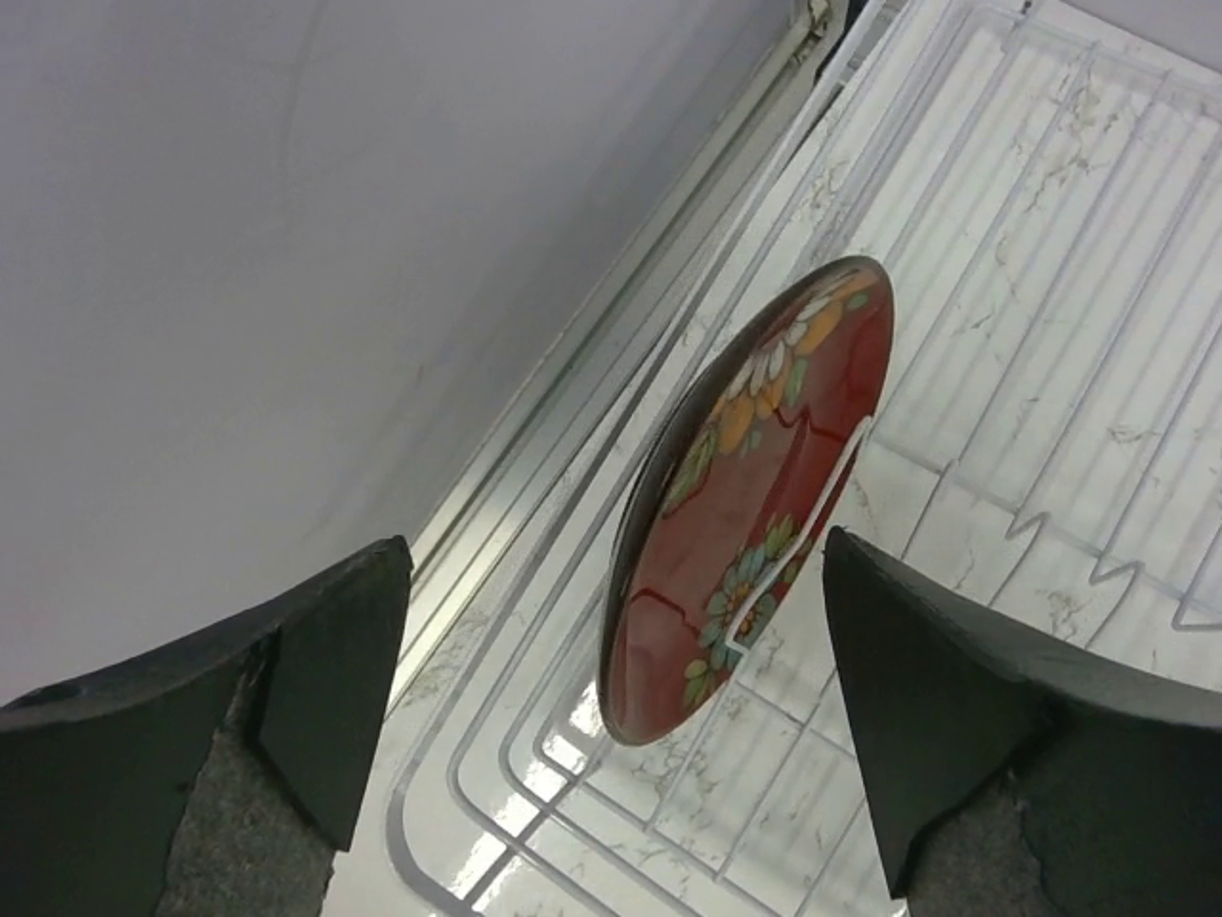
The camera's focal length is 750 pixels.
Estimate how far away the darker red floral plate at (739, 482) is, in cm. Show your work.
Actual size ≈ 14.3 cm
Opposite edges: (607, 728), (862, 256)
Size in pixels = √((862 - 607)² + (728 - 256)²) = 536 px
Depth = focal length × actual size / size in pixels = 750 × 14.3 / 536 = 20.0 cm
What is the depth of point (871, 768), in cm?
12.0
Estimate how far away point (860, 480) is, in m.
0.308
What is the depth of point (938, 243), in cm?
32.2
